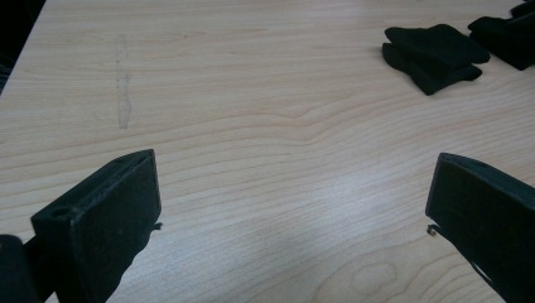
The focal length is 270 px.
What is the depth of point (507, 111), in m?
0.244
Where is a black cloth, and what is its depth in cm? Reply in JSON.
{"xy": [432, 53], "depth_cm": 25.8}
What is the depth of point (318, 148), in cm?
18.8
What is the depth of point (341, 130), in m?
0.204
